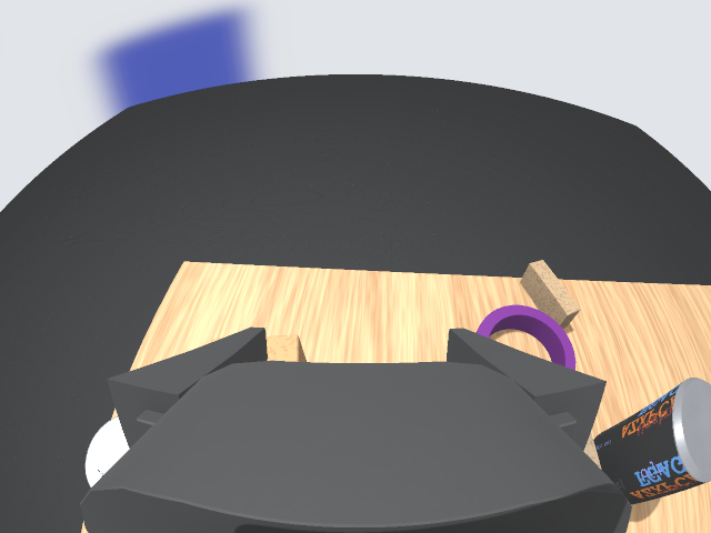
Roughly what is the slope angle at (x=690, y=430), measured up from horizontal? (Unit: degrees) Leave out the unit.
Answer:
0
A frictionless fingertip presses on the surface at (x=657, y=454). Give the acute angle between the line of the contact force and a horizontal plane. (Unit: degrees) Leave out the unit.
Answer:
0
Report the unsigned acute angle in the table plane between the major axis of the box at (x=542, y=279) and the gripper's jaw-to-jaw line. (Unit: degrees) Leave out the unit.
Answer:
75
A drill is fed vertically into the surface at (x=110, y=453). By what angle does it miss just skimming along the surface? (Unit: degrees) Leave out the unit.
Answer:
83
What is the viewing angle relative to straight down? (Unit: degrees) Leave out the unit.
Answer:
44
